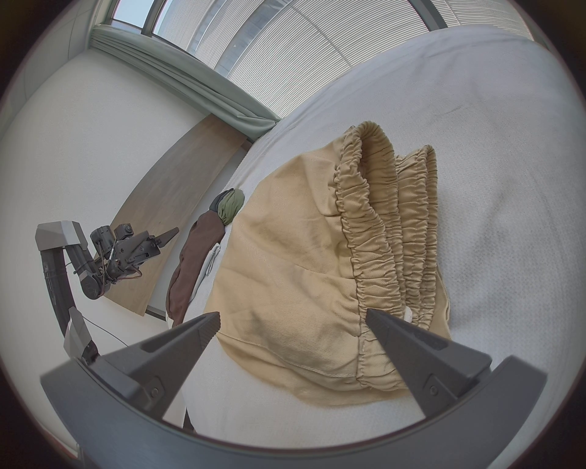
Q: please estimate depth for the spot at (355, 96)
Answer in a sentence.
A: The camera depth at the spot at (355, 96) is 11 in.
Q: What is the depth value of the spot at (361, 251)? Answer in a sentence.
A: The camera is separated from the spot at (361, 251) by 4 in.
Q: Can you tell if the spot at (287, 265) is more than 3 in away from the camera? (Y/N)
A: Y.
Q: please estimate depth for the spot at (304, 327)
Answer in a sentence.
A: The spot at (304, 327) appears at a camera distance of 3 in.
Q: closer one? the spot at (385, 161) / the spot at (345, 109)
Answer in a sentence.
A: Between the spot at (385, 161) and the spot at (345, 109), the one more in the foreground is the spot at (385, 161).
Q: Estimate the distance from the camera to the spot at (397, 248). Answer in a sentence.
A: The depth of the spot at (397, 248) is 4 in.
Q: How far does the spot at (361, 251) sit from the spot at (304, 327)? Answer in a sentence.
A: Between the spot at (304, 327) and the spot at (361, 251), the distance is 2 in.
